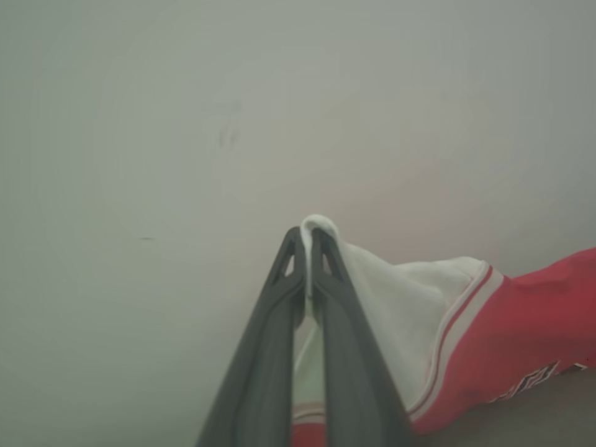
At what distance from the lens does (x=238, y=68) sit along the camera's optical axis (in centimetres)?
31.2

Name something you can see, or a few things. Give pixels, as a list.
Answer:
- garment (575, 298)

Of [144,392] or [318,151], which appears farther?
[144,392]

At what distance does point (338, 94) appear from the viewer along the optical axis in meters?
0.329

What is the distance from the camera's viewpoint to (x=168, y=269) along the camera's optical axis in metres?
0.370

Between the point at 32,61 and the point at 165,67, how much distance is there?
0.414 ft

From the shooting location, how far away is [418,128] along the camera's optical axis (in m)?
0.349

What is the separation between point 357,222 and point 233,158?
16.8 centimetres

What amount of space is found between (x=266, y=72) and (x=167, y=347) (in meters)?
0.358

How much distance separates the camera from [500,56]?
13.08 inches

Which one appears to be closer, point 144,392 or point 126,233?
point 126,233

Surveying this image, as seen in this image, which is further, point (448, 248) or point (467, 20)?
point (448, 248)

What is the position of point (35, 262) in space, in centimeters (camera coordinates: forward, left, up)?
(35.4, 29.8, -4.5)

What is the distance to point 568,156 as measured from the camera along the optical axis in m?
0.382

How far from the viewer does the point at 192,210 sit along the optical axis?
35.2cm

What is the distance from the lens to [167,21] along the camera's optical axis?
11.54 inches

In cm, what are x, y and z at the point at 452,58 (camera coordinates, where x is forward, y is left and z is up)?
(32.8, -17.9, 19.2)

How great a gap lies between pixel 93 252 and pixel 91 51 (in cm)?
21.3
